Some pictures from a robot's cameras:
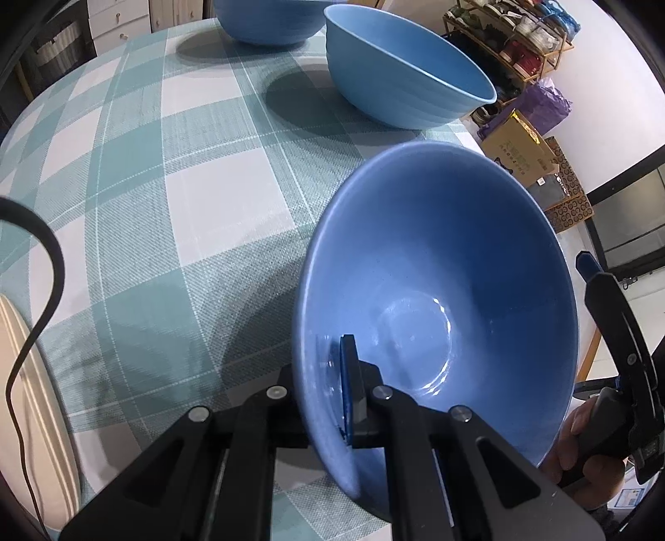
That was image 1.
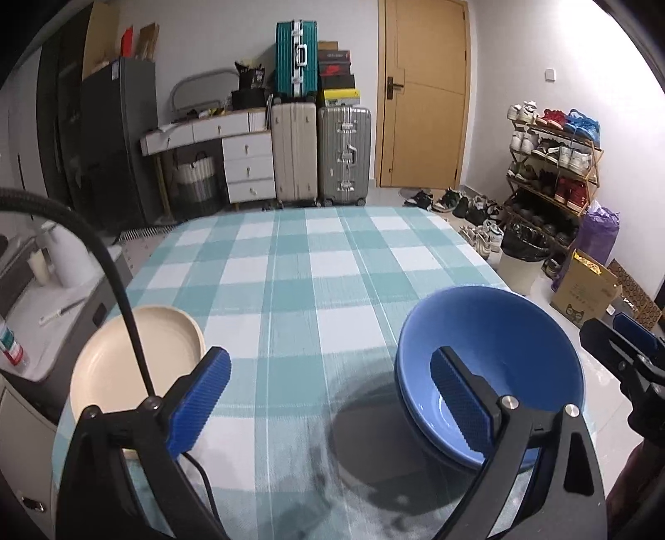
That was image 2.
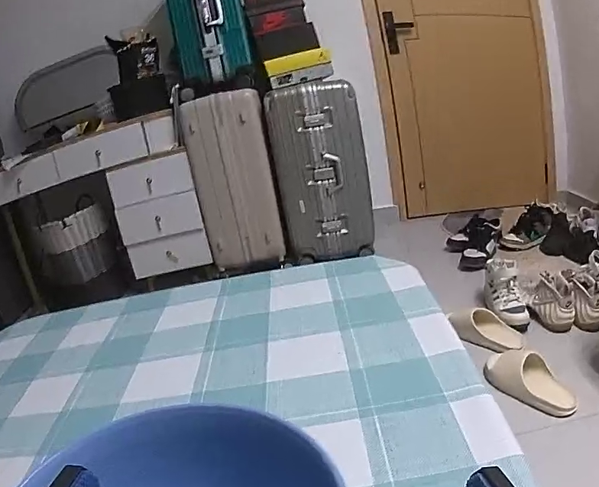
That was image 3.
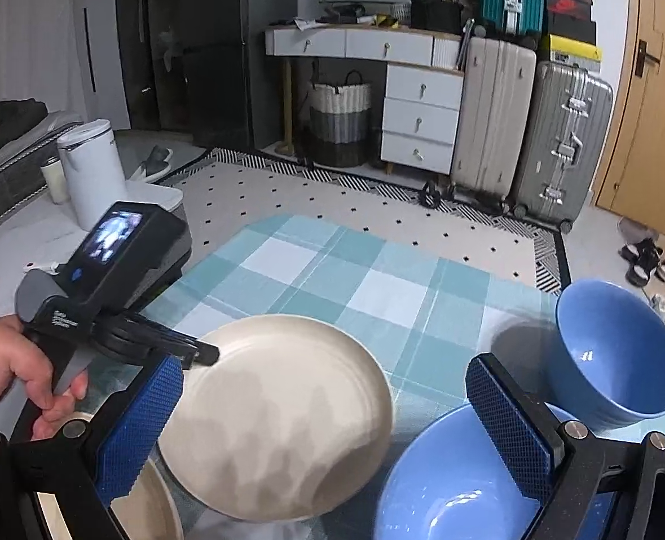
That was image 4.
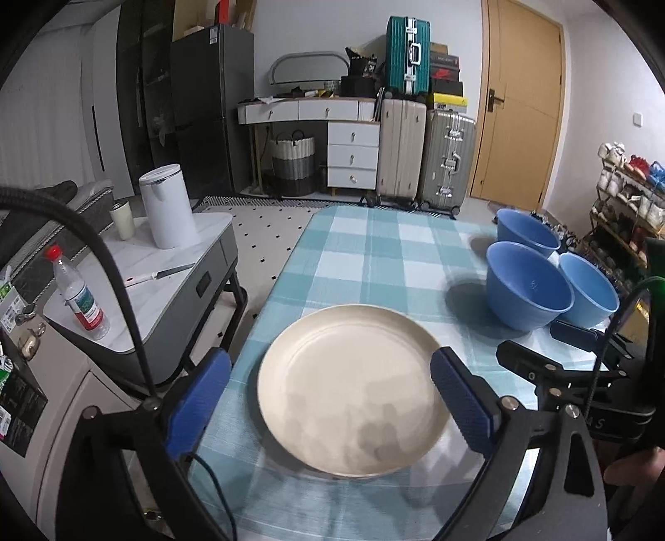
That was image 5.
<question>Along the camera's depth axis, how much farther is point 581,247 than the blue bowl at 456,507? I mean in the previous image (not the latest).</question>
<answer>approx. 41.6 inches</answer>
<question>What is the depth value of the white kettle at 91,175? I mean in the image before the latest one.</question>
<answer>approx. 22.3 inches</answer>
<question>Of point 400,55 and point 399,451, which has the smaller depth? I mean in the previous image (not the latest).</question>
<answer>point 399,451</answer>
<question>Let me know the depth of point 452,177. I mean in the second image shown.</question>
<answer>approx. 88.9 inches</answer>
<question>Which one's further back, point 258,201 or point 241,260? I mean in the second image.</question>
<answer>point 258,201</answer>
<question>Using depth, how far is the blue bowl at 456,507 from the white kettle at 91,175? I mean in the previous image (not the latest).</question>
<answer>approx. 30.8 inches</answer>
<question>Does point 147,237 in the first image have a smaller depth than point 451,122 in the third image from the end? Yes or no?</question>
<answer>yes</answer>
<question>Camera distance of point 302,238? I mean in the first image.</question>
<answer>approx. 6.3 inches</answer>
